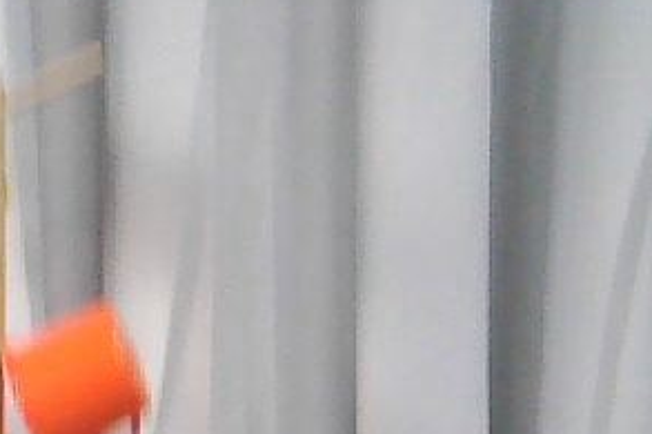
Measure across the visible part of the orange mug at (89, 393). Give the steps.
Actual size ≈ 7.1 cm
Edges: (25, 422), (139, 372)
Apparent size = √((139 − 25)² + (422 − 372)²) = 124 px
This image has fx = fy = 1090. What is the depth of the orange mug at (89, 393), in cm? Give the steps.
Depth = focal length × actual size ÷ apparent size = 1090 × 7.1 ÷ 124 = 62.4 cm
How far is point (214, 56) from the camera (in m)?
0.722
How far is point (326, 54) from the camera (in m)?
0.758
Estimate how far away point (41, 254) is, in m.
0.761
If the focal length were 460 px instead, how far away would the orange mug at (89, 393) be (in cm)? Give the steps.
Depth = focal length × actual size ÷ apparent size = 460 × 7.1 ÷ 124 = 26.3 cm
